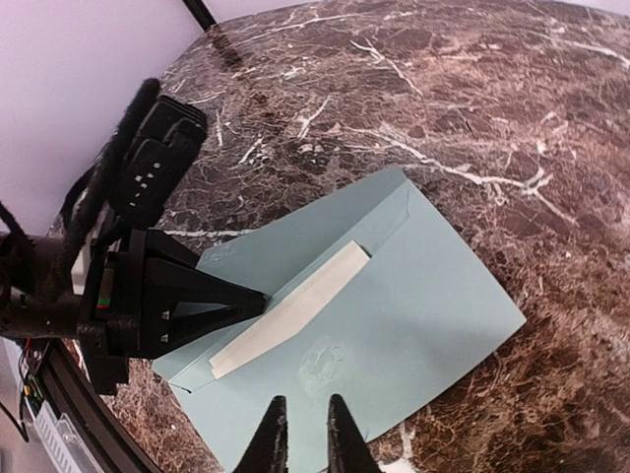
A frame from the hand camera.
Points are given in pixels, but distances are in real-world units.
The estimated distance from the spot at pixel [342, 206] to the spot at pixel [263, 168] is 17.0 centimetres.
The camera is separated from the spot at pixel [263, 168] by 34.3 centimetres.
Compared with the spot at pixel [569, 373], the spot at pixel [71, 364] is farther from the lens by 17.0 centimetres.
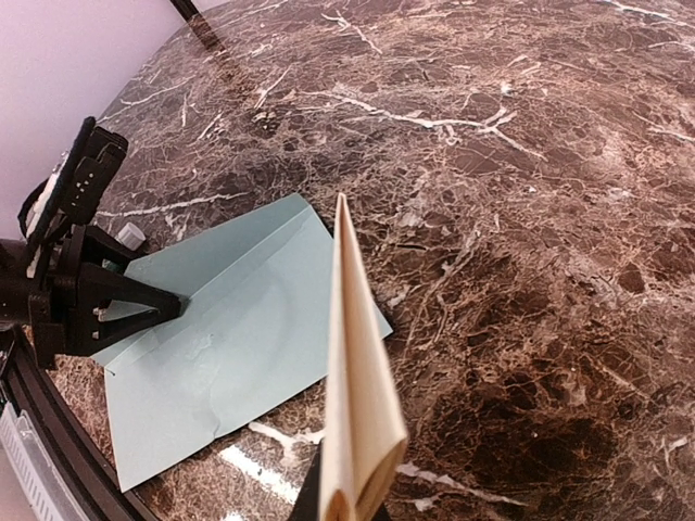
The estimated distance from the spot at pixel [159, 375] to the spot at pixel [293, 94] is 27.5 centimetres.
The camera is separated from the spot at pixel [155, 442] by 21.2 centimetres.
Compared with the spot at pixel [541, 383], the spot at pixel [506, 267] is farther from the lens by 3.3 centimetres.
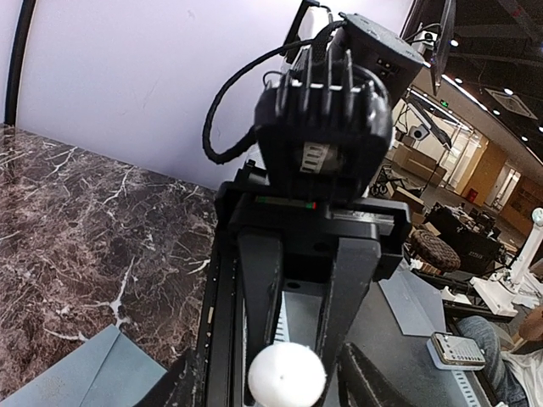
The estimated distance from the spot at pixel [263, 47] to the spot at pixel [425, 27] is 41.7 centimetres.
The camera is separated from the spot at pixel [486, 166] by 360.1 centimetres.
